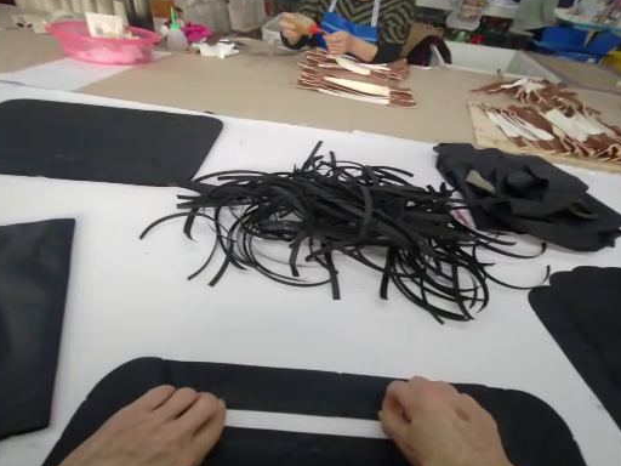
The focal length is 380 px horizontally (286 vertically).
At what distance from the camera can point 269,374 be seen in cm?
36.8

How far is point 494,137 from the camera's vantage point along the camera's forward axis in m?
0.92

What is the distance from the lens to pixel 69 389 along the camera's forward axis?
0.34m

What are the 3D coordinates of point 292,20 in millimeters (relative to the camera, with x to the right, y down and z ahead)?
(-53, -868, 1118)

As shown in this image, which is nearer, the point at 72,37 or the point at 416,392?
the point at 416,392

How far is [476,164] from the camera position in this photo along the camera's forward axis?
73.0 centimetres

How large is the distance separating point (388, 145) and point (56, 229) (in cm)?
62.2

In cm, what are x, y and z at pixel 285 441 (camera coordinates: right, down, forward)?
(-2.0, 23.2, 32.9)

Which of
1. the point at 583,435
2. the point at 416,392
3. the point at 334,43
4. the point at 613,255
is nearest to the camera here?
the point at 416,392

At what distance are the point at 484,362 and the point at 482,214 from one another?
317mm

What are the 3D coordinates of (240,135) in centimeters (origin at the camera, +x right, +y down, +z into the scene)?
(-14.0, -26.5, 75.9)

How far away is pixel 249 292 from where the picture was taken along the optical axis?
1.460ft

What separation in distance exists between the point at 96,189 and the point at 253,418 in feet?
1.50

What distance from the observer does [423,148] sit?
2.591 feet

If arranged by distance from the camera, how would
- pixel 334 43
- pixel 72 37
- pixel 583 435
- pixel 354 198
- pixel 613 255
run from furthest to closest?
pixel 334 43 > pixel 72 37 > pixel 613 255 > pixel 354 198 > pixel 583 435

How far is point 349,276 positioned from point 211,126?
53.3 cm

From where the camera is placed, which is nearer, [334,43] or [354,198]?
[354,198]

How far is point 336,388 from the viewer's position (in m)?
0.35

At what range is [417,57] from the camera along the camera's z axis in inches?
70.42

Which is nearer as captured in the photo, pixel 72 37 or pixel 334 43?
pixel 72 37

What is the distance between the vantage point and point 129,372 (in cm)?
36.1

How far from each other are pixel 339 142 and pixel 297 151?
0.11m

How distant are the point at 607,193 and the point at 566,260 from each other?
354mm
